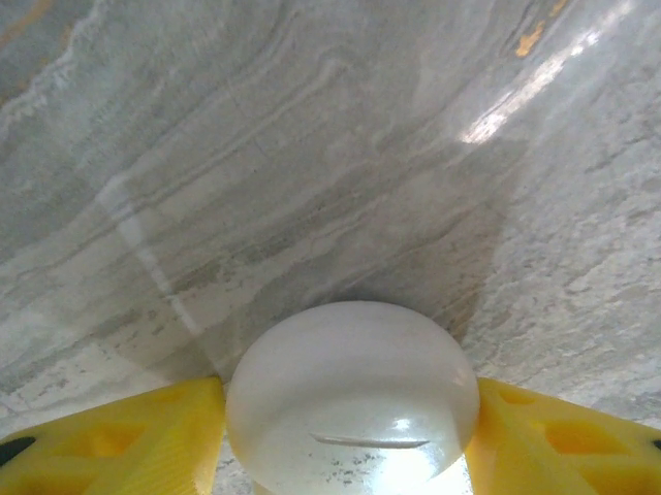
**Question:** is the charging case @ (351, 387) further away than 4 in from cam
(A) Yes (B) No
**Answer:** B

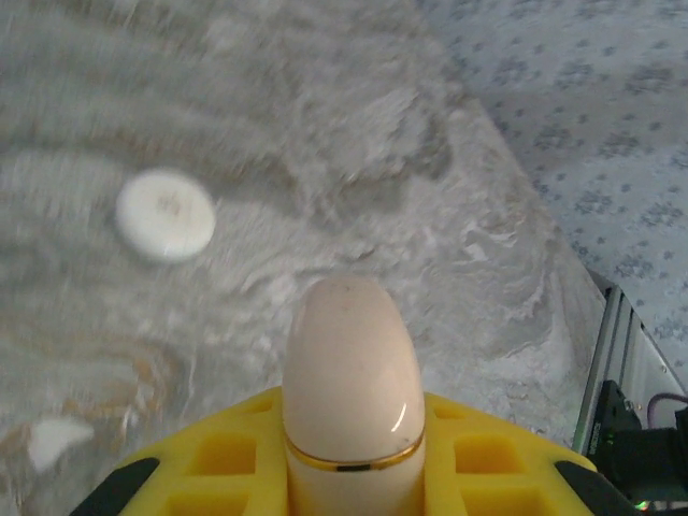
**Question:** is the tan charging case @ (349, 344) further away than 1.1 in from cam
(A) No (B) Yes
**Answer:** B

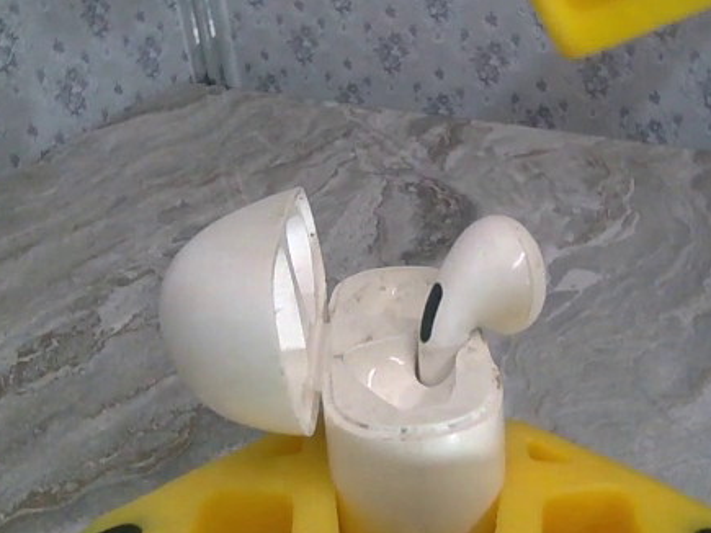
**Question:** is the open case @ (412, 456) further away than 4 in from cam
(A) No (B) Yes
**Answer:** A

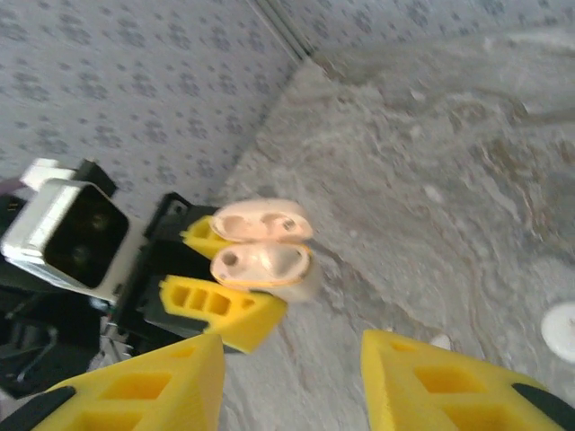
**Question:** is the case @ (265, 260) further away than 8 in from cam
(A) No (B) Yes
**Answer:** A

